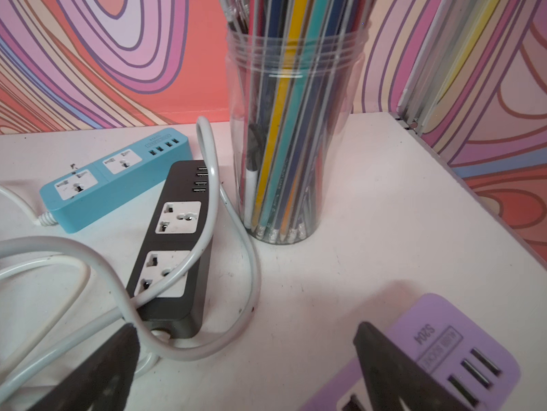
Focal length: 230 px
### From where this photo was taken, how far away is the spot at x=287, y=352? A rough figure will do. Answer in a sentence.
The spot at x=287, y=352 lies at roughly 16 centimeters from the camera.

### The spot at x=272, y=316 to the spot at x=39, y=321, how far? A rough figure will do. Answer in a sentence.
The direct distance between the spot at x=272, y=316 and the spot at x=39, y=321 works out to 18 centimeters.

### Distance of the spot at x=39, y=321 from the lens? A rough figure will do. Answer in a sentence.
The camera sees the spot at x=39, y=321 at a depth of 15 centimeters.

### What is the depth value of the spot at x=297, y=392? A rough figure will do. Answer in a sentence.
The spot at x=297, y=392 lies at roughly 14 centimeters from the camera.

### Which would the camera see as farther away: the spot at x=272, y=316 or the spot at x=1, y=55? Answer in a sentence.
Comparing the spot at x=272, y=316 with the spot at x=1, y=55, the object at greater depth is the spot at x=1, y=55.

